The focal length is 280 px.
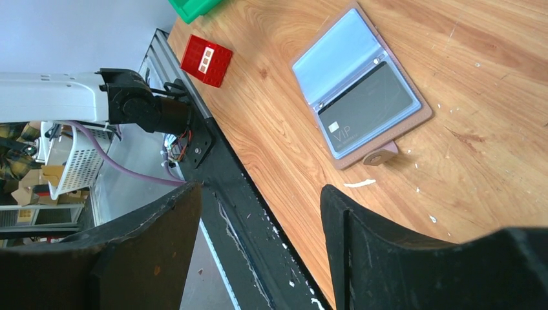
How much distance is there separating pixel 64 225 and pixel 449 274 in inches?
198.47

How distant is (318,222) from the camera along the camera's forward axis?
0.306m

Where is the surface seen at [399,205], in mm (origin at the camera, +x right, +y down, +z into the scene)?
(116, 47, 250)

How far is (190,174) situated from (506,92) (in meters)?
0.438

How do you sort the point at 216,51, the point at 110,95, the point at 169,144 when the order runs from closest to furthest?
the point at 110,95
the point at 216,51
the point at 169,144

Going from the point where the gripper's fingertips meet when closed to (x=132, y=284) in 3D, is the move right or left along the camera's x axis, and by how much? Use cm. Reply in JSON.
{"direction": "left", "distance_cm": 3.2}

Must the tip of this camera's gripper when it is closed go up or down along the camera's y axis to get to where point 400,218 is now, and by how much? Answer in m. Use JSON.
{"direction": "down", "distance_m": 0.041}

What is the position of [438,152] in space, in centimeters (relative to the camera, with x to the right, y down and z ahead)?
(14.1, -0.1, 23.3)

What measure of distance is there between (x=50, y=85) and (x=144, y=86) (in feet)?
0.375

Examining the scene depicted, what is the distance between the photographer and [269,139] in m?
0.373

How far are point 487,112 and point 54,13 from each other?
741mm

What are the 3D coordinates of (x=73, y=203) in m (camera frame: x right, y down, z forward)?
(-2.729, 0.687, 3.799)

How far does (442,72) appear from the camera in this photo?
0.237 m

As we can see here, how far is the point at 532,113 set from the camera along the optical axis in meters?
0.195

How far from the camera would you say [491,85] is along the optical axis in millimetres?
213

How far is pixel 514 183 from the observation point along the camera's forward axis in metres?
0.197

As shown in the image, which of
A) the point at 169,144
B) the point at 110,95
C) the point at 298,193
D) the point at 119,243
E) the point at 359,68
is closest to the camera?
the point at 119,243

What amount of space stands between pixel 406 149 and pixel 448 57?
86 mm

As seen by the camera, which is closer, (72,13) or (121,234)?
(121,234)

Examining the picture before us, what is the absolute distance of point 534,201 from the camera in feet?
0.622

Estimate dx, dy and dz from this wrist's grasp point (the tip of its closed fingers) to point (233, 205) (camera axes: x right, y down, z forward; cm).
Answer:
(-4.9, 5.7, 25.7)

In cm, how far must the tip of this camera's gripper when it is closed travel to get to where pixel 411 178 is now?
16.2

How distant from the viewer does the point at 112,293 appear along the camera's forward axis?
0.066 metres

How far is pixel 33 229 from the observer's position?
3740 millimetres

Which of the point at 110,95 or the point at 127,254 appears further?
the point at 110,95

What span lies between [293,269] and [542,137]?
255 mm

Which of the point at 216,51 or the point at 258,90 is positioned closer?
the point at 258,90
